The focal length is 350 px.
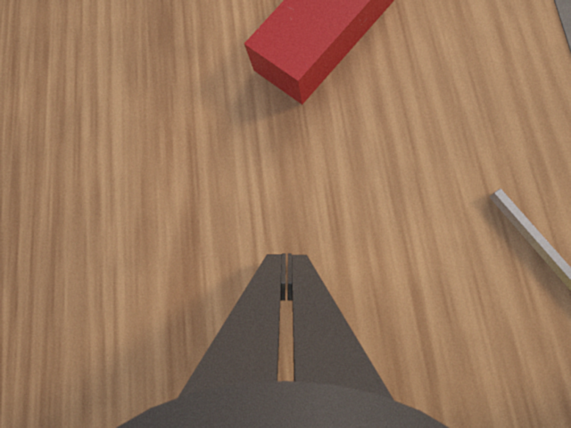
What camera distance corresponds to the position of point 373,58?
18.3 centimetres

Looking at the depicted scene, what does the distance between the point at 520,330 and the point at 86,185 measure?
0.217 m

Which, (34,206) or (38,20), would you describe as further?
(38,20)

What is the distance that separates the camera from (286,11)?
17.1 cm

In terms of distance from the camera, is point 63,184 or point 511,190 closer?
point 511,190

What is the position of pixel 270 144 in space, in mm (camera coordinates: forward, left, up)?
(179, 7, 35)

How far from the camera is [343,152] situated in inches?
6.82

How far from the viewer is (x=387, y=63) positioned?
0.181 metres

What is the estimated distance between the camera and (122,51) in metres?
0.205

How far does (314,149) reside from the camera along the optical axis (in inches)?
6.92

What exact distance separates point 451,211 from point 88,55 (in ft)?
0.714

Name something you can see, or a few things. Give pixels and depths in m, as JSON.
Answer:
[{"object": "block", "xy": [309, 41], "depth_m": 0.165}]

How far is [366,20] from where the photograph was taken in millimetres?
177

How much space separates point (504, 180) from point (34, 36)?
0.908ft

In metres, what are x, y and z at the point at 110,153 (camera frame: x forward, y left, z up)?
(0.191, 0.095, 0.033)

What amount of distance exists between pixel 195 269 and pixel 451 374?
12.1 cm

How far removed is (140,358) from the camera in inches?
6.46

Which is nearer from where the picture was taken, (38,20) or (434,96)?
(434,96)
